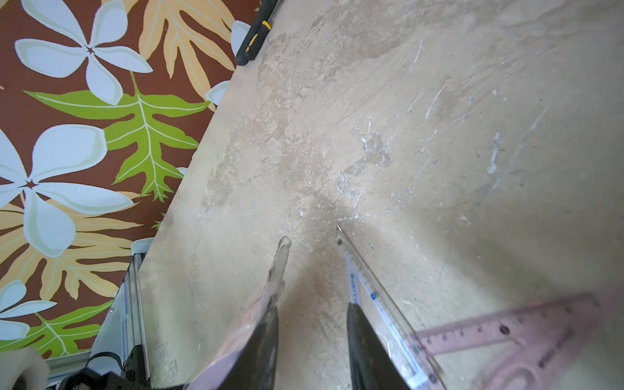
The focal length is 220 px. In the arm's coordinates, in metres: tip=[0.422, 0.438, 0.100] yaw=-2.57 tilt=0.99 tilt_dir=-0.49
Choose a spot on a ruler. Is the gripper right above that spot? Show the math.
Ruler: at (374, 296)
Going straight down, the gripper lands at: (383, 303)
Error right in the image ≈ -0.006 m
Error up in the image ≈ 0.004 m
Image right, in the arm's axes = (cos(yaw), sin(yaw)) = (cos(-2.57), sin(-2.57)) = (-0.841, -0.541)
Image up, in the arm's axes = (-sin(yaw), cos(yaw)) = (0.541, -0.841)
Move = error right × image right + error up × image up = -0.006 × (-0.841, -0.541) + 0.004 × (0.541, -0.841) = (0.007, 0.000) m
Target = tip + move = (0.422, 0.438) + (0.007, 0.000) = (0.429, 0.438) m
Length of the move = √(0.007² + 0.000²) = 0.007 m
Lined up (within 0.02 m)? 0.007 < 0.02, so yes
